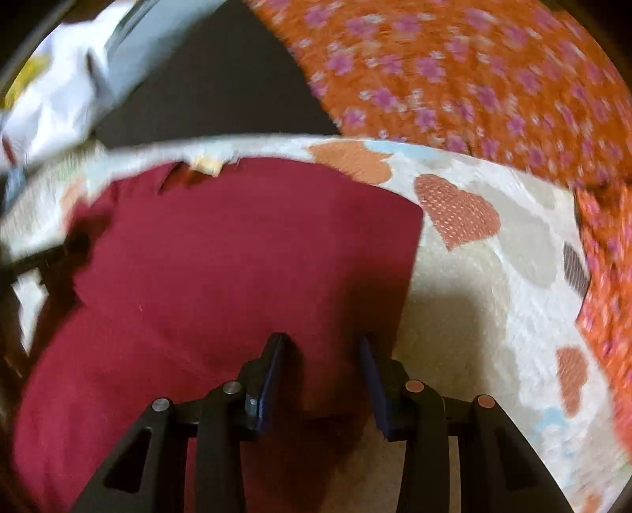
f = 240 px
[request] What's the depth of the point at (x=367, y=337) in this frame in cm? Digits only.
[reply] 11.2
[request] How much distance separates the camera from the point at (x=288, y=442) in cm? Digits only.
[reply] 9.6
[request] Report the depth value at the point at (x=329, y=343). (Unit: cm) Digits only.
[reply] 12.0
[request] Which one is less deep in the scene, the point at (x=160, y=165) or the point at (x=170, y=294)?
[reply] point at (x=170, y=294)
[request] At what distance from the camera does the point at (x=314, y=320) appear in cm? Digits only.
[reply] 12.6
